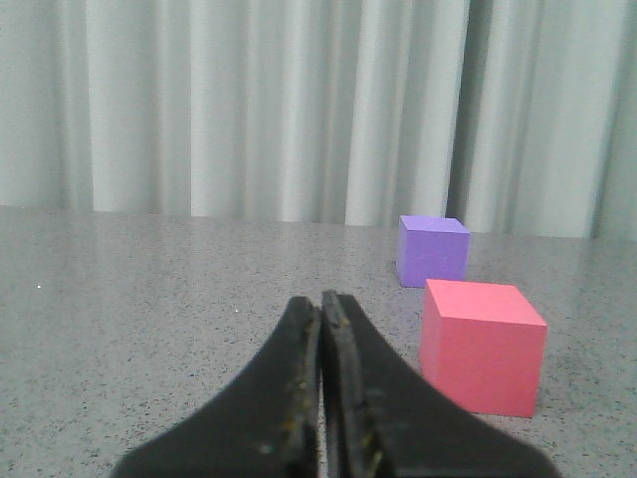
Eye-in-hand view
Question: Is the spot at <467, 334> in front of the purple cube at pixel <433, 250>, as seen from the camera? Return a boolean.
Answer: true

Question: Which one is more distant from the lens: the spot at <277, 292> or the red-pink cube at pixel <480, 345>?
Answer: the spot at <277, 292>

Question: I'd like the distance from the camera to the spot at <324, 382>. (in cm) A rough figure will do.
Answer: about 11cm

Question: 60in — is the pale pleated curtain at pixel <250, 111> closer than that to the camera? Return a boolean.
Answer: true

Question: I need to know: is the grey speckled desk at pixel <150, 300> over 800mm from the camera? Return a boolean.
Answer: false

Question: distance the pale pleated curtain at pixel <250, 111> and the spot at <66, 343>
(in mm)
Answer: about 447mm

